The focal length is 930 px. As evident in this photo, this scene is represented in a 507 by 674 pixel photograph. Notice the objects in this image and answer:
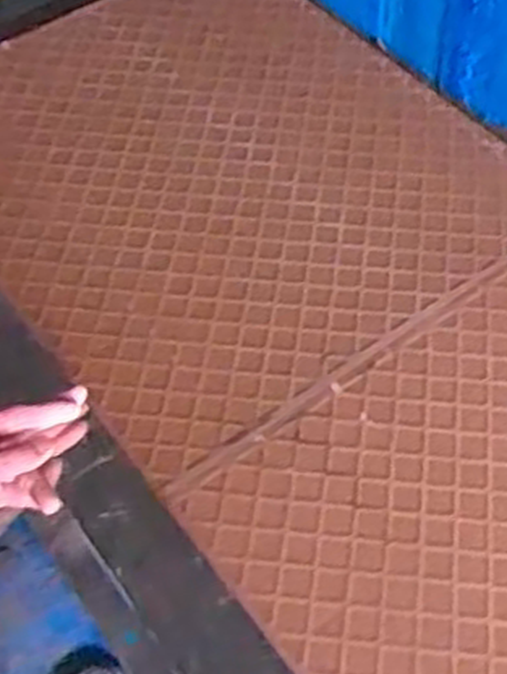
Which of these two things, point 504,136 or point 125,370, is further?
point 504,136

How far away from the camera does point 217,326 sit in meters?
0.83

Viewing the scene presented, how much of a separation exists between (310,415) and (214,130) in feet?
1.19

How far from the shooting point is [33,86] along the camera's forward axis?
1.04 m

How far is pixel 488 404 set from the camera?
2.525ft

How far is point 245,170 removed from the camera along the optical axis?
94.8cm

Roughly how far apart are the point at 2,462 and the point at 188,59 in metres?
0.56

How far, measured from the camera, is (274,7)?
1113mm

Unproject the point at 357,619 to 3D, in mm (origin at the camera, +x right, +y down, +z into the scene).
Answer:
(75, 202, 670)

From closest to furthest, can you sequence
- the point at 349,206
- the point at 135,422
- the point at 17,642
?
the point at 135,422 < the point at 349,206 < the point at 17,642

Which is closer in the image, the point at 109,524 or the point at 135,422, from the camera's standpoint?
the point at 109,524

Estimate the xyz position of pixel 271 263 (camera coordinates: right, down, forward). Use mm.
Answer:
(17, -69, 877)

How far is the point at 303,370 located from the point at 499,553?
22.1 centimetres

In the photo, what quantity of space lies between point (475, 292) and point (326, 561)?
11.39 inches

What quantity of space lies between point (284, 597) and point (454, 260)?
35.8cm

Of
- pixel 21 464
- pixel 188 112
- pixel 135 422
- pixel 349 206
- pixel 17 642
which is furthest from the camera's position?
pixel 17 642

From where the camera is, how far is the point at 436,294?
83.8cm

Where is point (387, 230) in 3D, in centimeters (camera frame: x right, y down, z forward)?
(12.9, -10.2, 88.8)

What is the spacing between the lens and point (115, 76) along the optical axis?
3.417ft

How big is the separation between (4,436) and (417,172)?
47.9 centimetres

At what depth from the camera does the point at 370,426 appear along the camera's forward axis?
30.06 inches

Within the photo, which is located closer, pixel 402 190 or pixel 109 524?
pixel 109 524

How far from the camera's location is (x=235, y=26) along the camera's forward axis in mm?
1091
